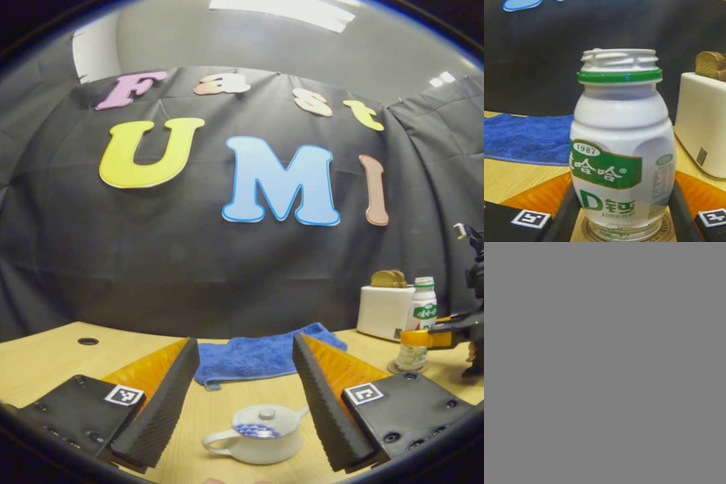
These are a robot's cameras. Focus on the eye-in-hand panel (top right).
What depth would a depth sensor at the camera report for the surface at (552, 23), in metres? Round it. About 0.35 m
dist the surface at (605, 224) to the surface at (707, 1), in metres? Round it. About 0.45 m
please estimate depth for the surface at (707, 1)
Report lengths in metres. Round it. About 0.27 m
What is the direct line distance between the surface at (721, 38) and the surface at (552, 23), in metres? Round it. About 0.36 m
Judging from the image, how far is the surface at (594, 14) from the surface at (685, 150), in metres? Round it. About 0.34 m
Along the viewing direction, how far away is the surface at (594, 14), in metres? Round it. About 0.33 m
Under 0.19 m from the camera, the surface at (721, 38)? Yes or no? No
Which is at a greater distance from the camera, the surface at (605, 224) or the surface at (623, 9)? The surface at (623, 9)
